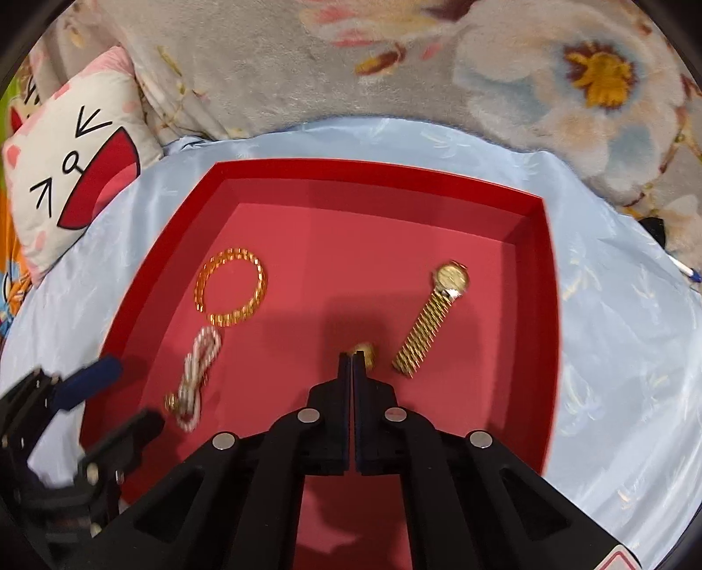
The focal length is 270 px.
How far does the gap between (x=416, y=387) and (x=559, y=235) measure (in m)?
0.15

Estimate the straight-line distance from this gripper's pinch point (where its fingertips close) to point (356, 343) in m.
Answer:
0.03

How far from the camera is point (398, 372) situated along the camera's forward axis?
143 mm

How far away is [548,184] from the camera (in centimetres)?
17.5

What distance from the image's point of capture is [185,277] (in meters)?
0.18

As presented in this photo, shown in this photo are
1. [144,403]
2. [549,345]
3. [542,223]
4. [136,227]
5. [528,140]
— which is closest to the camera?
[549,345]

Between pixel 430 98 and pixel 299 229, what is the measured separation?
7.01 inches

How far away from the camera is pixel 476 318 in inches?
5.91

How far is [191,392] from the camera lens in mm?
138

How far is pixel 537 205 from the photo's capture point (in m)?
0.13

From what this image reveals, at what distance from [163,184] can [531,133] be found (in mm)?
418

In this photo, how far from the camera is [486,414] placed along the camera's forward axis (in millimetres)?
125

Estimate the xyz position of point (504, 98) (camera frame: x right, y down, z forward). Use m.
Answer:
(0.133, -0.171, 0.163)

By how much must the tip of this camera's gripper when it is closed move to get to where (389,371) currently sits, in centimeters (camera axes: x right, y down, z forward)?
(1.9, 0.5, 1.5)

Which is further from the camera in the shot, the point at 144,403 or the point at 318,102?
the point at 318,102

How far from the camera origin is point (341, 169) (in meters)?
0.17

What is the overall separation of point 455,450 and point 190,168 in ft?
1.24

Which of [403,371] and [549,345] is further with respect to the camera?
[403,371]

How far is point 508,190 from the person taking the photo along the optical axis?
134 millimetres

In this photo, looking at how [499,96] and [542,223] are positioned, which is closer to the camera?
[542,223]

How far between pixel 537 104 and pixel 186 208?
0.984 ft

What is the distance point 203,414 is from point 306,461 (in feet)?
0.38

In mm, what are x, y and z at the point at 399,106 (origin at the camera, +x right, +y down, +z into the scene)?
(47, -190, 223)

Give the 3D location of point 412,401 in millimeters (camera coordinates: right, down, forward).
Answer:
(32, 57, 135)

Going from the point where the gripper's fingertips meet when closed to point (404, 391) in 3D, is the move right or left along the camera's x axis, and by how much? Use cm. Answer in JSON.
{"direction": "right", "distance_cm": 2.7}

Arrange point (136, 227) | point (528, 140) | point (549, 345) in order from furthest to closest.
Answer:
point (136, 227) → point (528, 140) → point (549, 345)

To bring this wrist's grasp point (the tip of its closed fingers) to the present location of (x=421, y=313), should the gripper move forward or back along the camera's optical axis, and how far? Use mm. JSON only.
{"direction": "forward", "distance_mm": 25}
